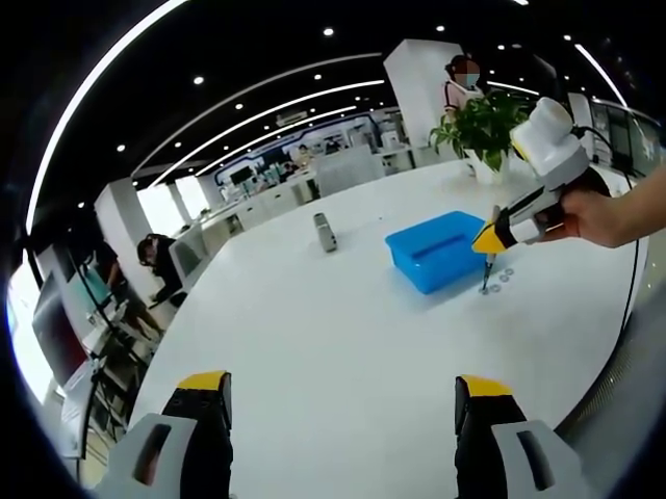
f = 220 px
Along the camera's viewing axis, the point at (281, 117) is 431.3 cm out.
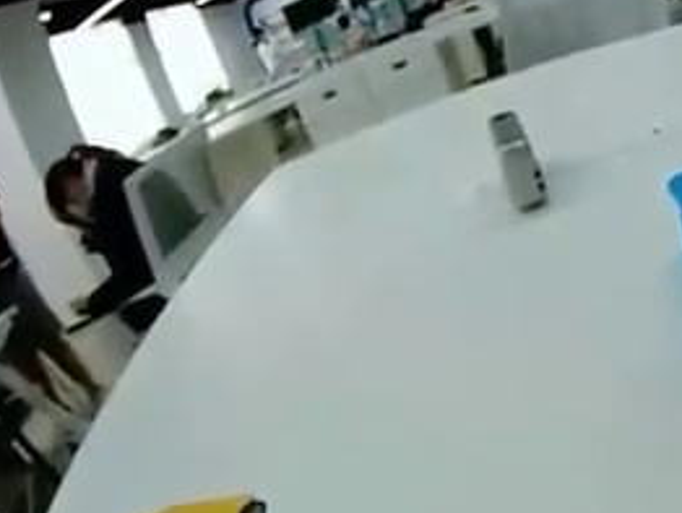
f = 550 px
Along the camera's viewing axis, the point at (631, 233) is 37.7 cm out.
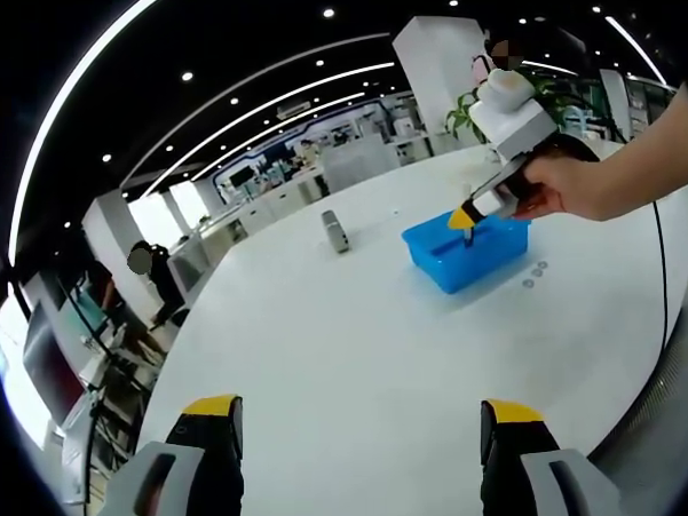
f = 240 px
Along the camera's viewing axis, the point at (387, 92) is 464.9 cm out.
